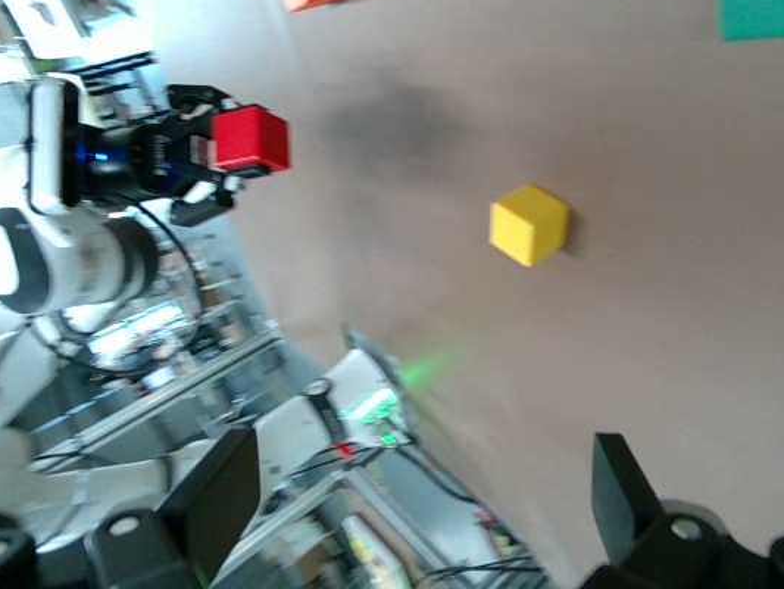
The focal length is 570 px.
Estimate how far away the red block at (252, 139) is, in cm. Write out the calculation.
True size ≈ 6.2 cm
Opposite edges: (216, 146), (288, 134)
Size in the image = √((288 - 216)² + (146 - 134)²) = 73 px
Distance = focal length · true size / size in the image = 570 · 6.2 / 73 = 48.4 cm
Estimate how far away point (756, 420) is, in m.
0.460
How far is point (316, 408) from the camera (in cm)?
102.1
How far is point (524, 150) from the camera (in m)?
0.527
